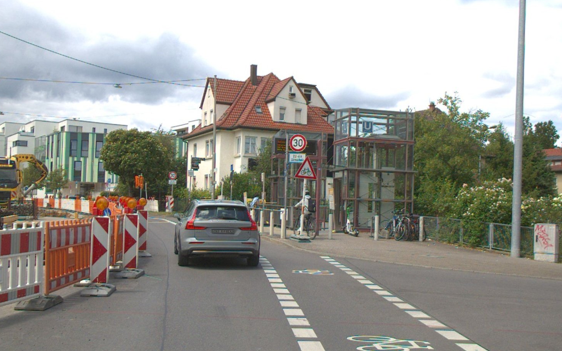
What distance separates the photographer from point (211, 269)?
13.5 m

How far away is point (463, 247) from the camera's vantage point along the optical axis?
21681 mm

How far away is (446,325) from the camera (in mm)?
7859

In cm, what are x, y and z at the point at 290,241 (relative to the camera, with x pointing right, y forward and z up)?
(31, 2071, -209)

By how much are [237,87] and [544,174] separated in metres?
37.2

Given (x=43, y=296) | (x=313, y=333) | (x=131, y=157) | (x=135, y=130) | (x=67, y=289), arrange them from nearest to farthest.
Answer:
(x=313, y=333) < (x=43, y=296) < (x=67, y=289) < (x=131, y=157) < (x=135, y=130)

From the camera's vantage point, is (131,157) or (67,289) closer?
(67,289)

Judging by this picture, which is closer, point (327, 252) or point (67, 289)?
point (67, 289)

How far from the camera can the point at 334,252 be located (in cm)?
1814

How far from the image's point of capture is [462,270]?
49.9 feet

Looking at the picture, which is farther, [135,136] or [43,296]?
[135,136]

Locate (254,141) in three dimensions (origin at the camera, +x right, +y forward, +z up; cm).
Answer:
(-240, 5522, 291)

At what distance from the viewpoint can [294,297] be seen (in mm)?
9894

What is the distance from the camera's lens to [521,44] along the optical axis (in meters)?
20.0

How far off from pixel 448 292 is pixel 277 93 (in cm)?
4648

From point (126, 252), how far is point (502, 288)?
724 cm

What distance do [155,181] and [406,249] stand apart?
1691 inches

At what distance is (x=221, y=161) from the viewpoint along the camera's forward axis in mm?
55473

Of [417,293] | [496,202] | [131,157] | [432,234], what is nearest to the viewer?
[417,293]

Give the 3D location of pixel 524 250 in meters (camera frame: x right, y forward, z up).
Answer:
(7.88, 20.27, -2.31)

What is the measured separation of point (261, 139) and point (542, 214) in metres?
36.5

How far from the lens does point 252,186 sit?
1760 inches

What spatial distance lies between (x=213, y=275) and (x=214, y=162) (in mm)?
44433
